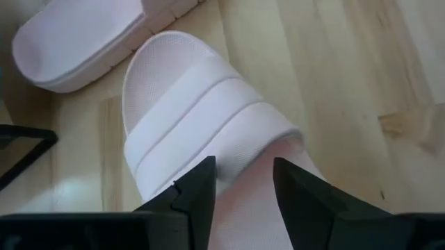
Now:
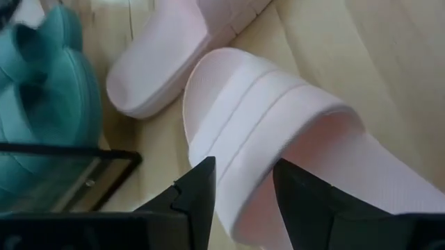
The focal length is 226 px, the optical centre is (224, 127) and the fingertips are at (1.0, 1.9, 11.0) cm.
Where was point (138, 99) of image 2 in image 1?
[54, 71]
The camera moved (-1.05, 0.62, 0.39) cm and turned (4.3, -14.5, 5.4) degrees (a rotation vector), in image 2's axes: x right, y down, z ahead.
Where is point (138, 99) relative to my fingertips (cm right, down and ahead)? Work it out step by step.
In image 1: (54, 71)
Lens distortion: small
Without the rotation = (54, 71) rotated by (-4.3, 14.5, -5.4) degrees = (129, 106)
Parallax in x = 129 - 138 = -9 px, too small to triangulate
Depth by eye ≈ 21.9 cm
Right of the camera = (x - centre x) * depth / focal length = (138 - 224) * 21.9 / 226 = -8.3 cm
Down from the camera = (y - centre y) * depth / focal length = (99 - 127) * 21.9 / 226 = -2.7 cm
Offset = (right, down, depth) - fingertips = (-8.3, -2.7, 21.9) - (1.0, 1.9, 11.0) = (-9.3, -4.6, 10.9) cm
If I closed now, would that point be between the fingertips? no
